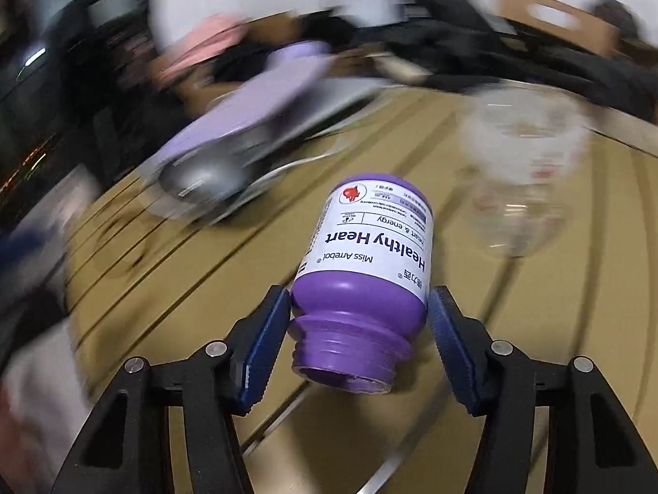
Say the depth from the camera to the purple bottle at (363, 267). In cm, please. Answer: 10.2 cm
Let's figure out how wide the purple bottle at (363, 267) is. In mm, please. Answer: 51 mm
